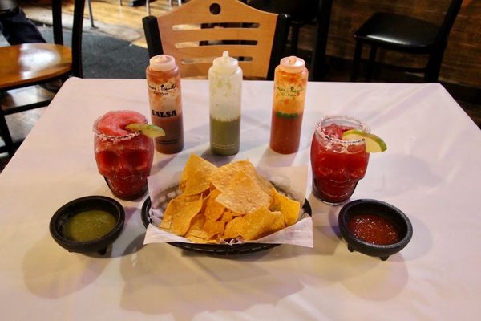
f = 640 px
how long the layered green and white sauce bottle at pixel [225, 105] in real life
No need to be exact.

7in.

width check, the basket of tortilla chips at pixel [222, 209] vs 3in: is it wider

Yes.

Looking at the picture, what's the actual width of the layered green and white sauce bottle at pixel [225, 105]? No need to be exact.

2in.

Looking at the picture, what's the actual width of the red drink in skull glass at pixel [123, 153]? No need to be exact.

4in.

